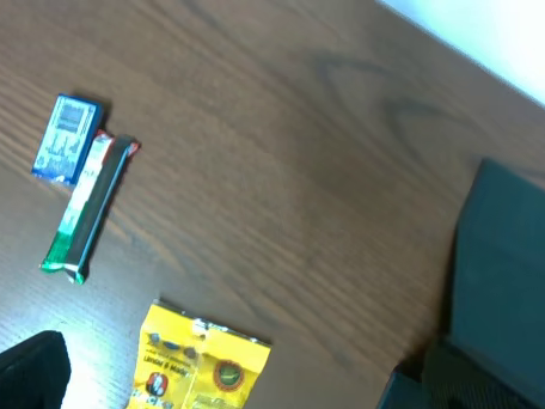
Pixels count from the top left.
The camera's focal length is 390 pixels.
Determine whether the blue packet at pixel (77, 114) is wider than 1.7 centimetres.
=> yes
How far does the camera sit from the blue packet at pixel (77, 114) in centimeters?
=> It's roughly 34.5 centimetres from the lens.
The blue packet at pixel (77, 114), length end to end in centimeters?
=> My estimate is 7.8 centimetres.
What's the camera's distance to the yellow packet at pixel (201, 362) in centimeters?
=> Somewhere near 33.7 centimetres.
